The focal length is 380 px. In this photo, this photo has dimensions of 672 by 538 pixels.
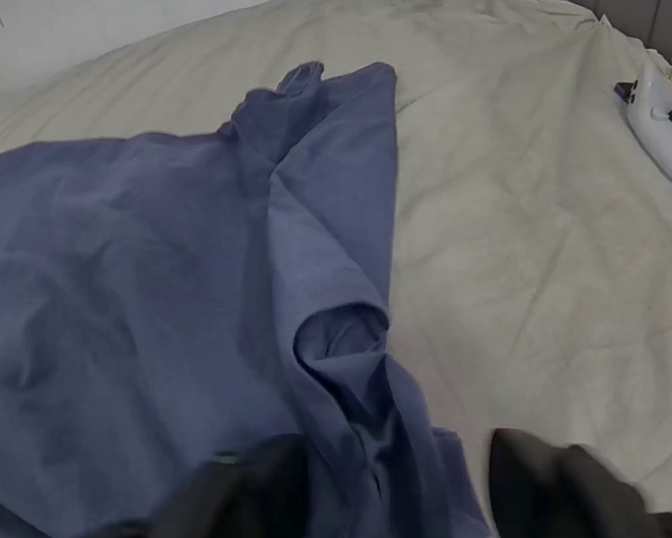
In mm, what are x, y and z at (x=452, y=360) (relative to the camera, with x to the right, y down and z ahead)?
(54, 44, 168)

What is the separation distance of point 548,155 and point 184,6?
1086 mm

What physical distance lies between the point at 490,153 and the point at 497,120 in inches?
1.95

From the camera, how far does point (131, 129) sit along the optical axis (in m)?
0.38

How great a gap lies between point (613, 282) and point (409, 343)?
0.12 metres

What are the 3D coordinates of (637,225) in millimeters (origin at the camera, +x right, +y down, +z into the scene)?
(201, -31, 195)

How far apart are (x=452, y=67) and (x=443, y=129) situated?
13.6 centimetres

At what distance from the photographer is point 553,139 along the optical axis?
26.1 centimetres

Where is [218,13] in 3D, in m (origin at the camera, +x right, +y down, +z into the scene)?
(-0.364, -0.713, 0.889)

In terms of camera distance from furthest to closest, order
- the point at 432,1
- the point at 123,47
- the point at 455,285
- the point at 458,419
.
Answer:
1. the point at 123,47
2. the point at 432,1
3. the point at 455,285
4. the point at 458,419

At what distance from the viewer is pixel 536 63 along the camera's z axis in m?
0.35

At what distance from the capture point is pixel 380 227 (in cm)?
21.5

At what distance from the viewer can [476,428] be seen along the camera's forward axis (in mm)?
145

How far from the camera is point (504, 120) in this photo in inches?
11.11

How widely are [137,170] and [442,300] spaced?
0.27m

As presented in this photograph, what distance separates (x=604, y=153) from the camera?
245mm

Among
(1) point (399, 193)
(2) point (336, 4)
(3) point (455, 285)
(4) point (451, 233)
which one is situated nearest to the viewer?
(3) point (455, 285)

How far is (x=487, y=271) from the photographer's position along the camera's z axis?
0.19 m

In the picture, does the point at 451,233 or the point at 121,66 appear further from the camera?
the point at 121,66

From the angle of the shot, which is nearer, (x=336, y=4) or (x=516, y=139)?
(x=516, y=139)

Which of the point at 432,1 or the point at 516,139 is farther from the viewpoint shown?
the point at 432,1

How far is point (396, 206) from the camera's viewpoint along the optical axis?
9.35 inches

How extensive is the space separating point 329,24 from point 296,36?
66mm
